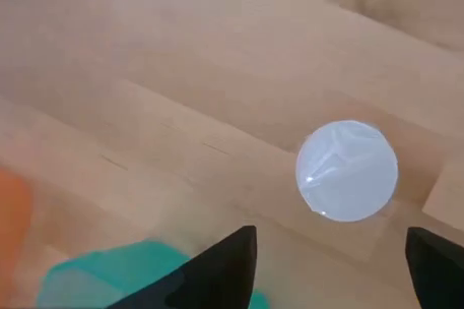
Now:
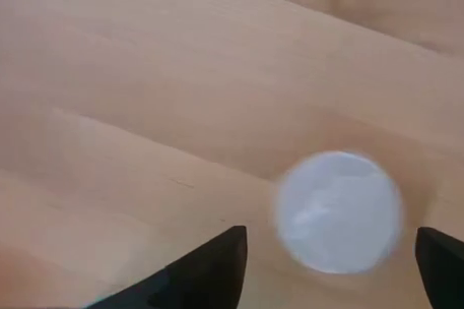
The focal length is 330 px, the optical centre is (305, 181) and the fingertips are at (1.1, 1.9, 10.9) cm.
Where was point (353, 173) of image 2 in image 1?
[362, 137]
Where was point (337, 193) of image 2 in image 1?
[347, 154]
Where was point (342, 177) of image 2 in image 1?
[352, 140]
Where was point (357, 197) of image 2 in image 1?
[363, 159]
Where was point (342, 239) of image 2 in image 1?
[348, 193]
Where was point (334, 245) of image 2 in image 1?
[341, 197]
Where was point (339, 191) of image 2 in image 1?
[349, 153]
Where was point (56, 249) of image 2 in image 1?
[108, 197]
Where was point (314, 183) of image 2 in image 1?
[328, 144]
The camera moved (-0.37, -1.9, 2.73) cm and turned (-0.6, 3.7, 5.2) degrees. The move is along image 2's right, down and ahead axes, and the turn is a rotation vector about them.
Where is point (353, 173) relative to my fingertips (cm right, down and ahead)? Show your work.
Same point in image 1: (362, 137)
Lens distortion: small
Without the rotation = (362, 137) rotated by (0.6, -3.7, -5.2) degrees = (336, 130)
Shift in y = 130 − 173 = -43 px
Pixels from centre = 130 − 181 = -51 px
Depth = (focal length × move down − pixels from centre × move ahead) ÷ shift = (330 × (-1.9) − (-51) × 2.73) ÷ (-43) = (-627 − (-139.23)) ÷ (-43) = -487.77 ÷ (-43) = 11.3 cm
Right of the camera = (x − centre x) × depth ÷ focal length = (353 − 305) × 11.3 ÷ 330 = 1.6 cm
Down from the camera = (y − centre y) × depth ÷ focal length = (173 − 181) × 11.3 ÷ 330 = -0.3 cm
From the fingertips = (right, down, depth) − fingertips = (1.6, -0.3, 11.3) − (1.1, 1.9, 10.9) = (0.5, -2.2, 0.4) cm
Between the fingers? no
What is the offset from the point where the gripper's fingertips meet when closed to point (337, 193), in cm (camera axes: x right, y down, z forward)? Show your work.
Same point in image 1: (347, 154)
Lens distortion: small
Without the rotation = (347, 154) rotated by (0.6, -3.7, -5.2) degrees = (323, 148)
Shift in y = 148 − 193 = -45 px
Pixels from centre = 148 − 181 = -33 px
Depth = (focal length × move down − pixels from centre × move ahead) ÷ shift = (330 × (-1.9) − (-33) × 2.73) ÷ (-45) = (-627 − (-90.09)) ÷ (-45) = -536.91 ÷ (-45) = 11.9 cm
Right of the camera = (x − centre x) × depth ÷ focal length = (337 − 305) × 11.9 ÷ 330 = 1.2 cm
Down from the camera = (y − centre y) × depth ÷ focal length = (193 − 181) × 11.9 ÷ 330 = 0.4 cm
From the fingertips = (right, down, depth) − fingertips = (1.2, 0.4, 11.9) − (1.1, 1.9, 10.9) = (0.1, -1.5, 1.0) cm
Between the fingers? maybe
